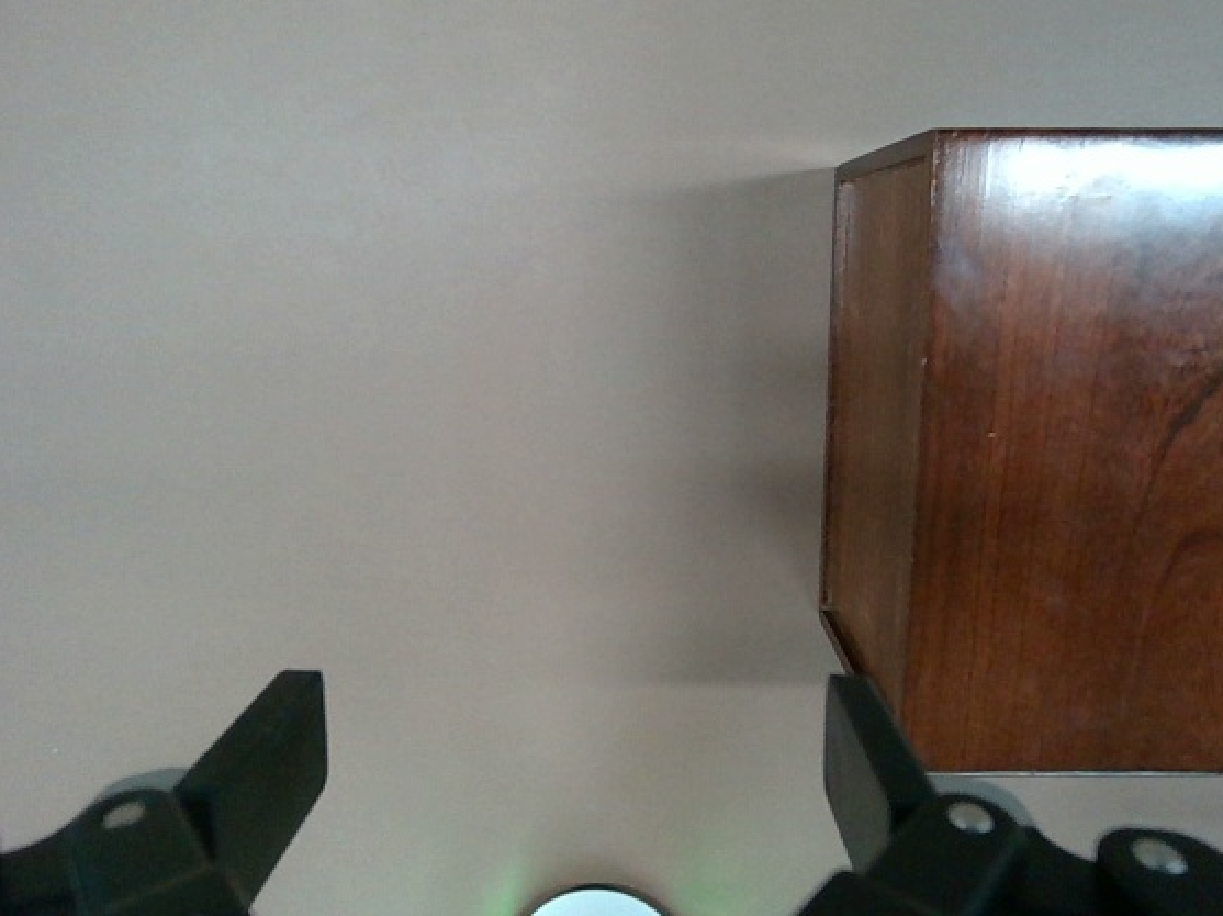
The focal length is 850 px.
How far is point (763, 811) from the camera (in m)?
0.706
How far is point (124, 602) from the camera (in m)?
0.681
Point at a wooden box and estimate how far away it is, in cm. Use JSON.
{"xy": [1105, 455], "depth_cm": 43.4}
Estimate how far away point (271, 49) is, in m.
0.608
